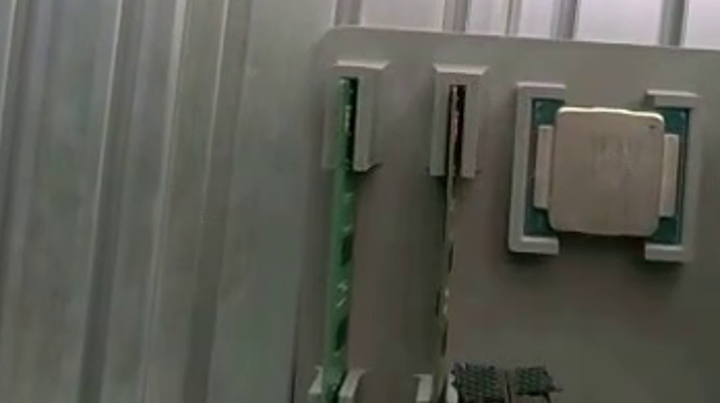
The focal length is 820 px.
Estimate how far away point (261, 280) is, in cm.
29.7
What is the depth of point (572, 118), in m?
0.28
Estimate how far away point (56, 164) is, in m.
0.30
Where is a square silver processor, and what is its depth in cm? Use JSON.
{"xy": [605, 178], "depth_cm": 28.0}
